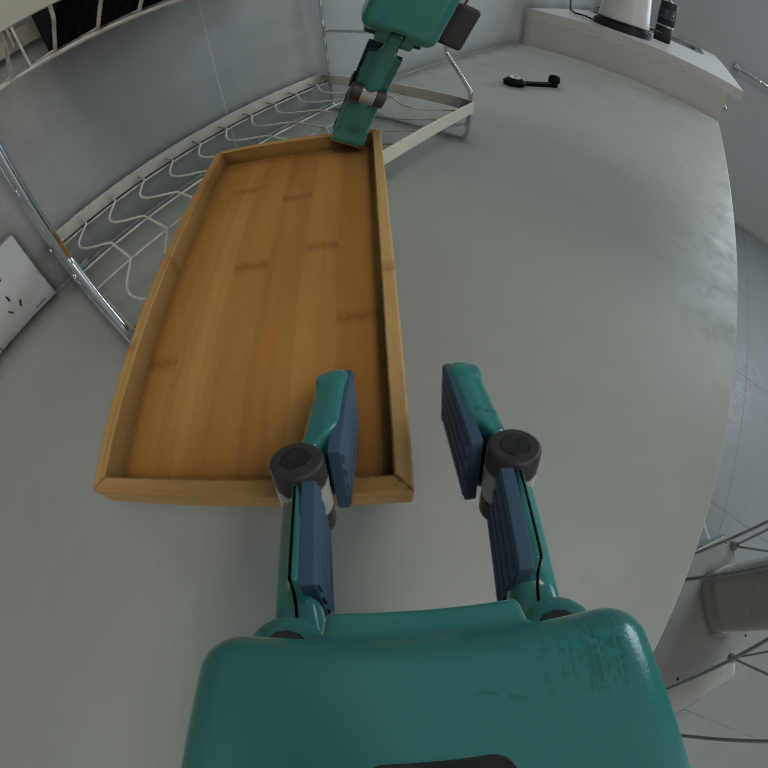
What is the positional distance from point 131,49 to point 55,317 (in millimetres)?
278

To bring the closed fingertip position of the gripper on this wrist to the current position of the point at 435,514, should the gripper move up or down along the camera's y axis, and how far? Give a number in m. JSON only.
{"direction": "down", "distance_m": 0.058}

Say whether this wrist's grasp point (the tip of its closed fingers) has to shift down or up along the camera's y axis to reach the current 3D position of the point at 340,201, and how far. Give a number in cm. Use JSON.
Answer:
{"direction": "up", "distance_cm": 13.3}

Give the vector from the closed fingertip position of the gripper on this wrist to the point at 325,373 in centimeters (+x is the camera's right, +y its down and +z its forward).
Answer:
(-2.6, -1.5, 0.4)

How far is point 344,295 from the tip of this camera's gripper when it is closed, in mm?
91

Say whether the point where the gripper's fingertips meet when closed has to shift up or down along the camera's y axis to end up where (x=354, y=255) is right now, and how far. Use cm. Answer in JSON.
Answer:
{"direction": "up", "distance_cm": 8.4}

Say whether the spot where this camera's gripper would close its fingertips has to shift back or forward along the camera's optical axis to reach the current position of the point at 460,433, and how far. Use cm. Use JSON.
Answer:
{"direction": "back", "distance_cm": 2.1}

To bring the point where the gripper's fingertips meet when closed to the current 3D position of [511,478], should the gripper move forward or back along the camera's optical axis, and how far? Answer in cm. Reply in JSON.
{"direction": "back", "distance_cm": 4.4}

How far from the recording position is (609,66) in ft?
2.319

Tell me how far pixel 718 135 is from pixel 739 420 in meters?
1.013

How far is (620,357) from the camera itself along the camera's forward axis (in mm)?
250

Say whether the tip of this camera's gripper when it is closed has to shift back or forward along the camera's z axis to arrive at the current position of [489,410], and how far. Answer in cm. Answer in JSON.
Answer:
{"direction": "back", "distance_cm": 2.0}

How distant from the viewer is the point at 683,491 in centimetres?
19.8

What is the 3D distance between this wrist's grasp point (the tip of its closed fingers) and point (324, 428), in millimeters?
33

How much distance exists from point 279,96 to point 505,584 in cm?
55.5

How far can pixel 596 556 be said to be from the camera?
18.6 cm

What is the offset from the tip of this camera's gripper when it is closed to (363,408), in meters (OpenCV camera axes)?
(-0.015, -0.001, 0.033)

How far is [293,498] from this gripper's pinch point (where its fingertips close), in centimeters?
5.5

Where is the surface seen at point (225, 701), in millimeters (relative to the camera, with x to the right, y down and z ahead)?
(-21, 43, 39)

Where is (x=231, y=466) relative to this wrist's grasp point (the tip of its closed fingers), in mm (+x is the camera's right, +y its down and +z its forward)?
(-70, 23, 22)
